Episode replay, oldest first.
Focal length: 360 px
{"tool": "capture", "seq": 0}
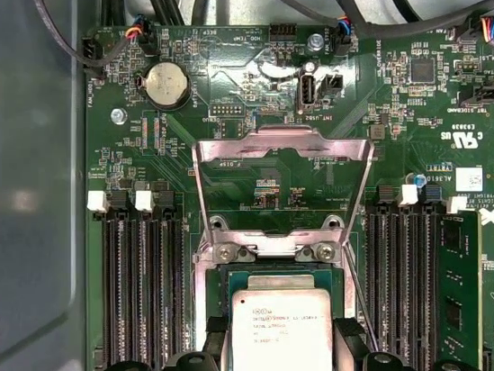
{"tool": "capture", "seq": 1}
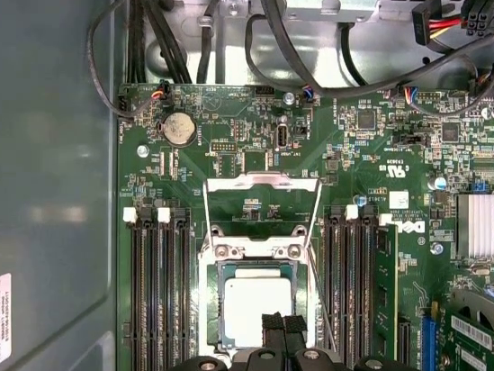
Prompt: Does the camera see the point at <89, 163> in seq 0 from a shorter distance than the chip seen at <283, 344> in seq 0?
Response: no

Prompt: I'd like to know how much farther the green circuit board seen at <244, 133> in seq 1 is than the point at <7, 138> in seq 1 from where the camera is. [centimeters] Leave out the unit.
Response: 10.5

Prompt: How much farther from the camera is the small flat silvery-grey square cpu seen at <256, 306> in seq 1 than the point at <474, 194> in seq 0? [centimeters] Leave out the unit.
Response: 5.5

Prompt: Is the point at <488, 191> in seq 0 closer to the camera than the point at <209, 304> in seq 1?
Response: yes

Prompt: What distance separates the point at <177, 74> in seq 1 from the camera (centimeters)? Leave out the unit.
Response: 24.3

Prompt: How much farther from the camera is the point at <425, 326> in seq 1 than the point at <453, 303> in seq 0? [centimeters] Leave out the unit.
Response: 7.8

